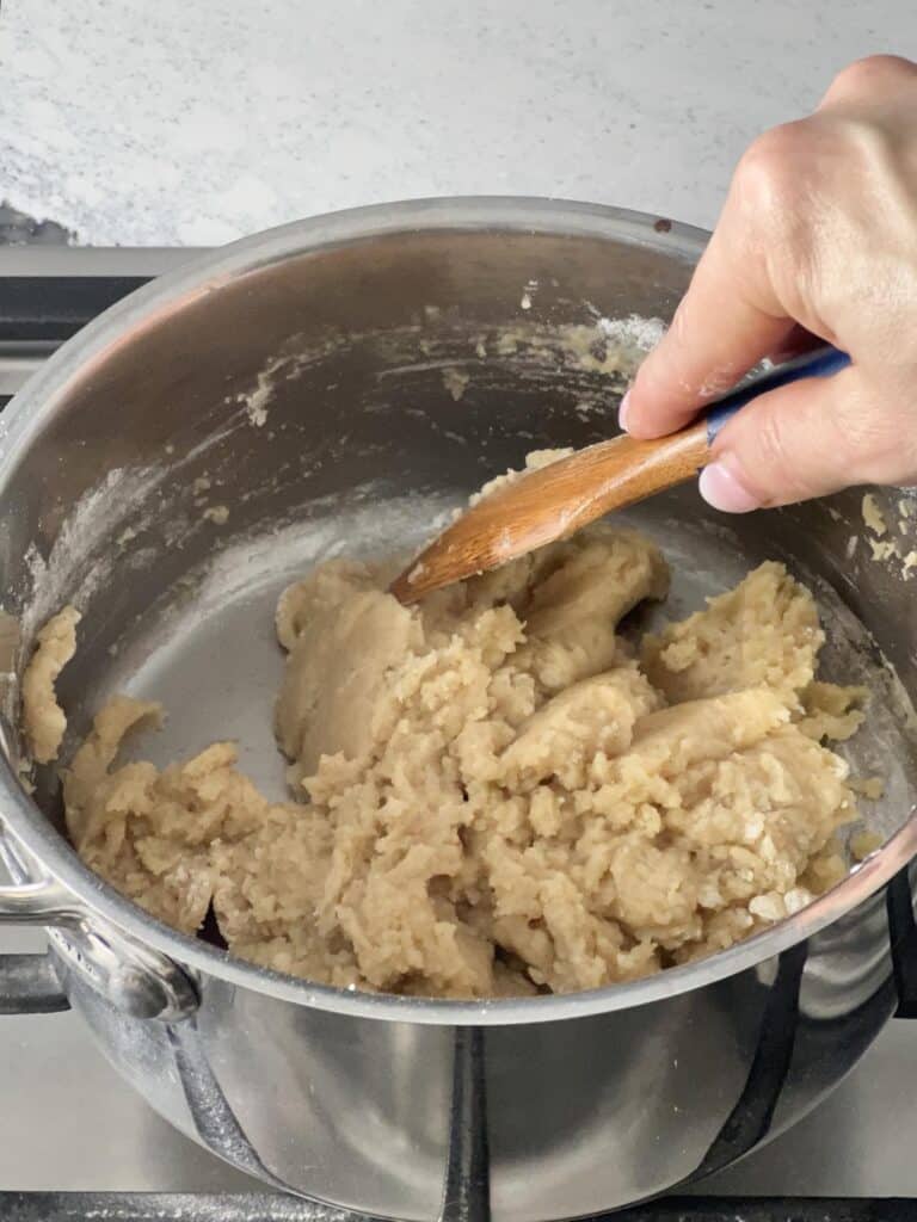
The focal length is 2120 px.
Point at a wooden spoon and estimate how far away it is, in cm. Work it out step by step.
Position in the image: (584, 487)
Edge pixels: (391, 590), (845, 355)
Span in the image = √((845 - 391)² + (590 - 355)²) = 511 px
Physical span ≈ 11.8 cm
Distance = focal length · physical span / span in the image = 2120 · 11.8 / 511 = 49.0 cm
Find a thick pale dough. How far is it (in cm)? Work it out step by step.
Position in the image: (498, 782)
Edge pixels: (77, 844), (853, 727)
Span in the image = √((853 - 77)² + (844 - 727)²) = 785 px
Physical span ≈ 18.3 cm
Distance = focal length · physical span / span in the image = 2120 · 18.3 / 785 = 49.4 cm
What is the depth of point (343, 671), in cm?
53.1
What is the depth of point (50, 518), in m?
0.50
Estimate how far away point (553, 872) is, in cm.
47.8
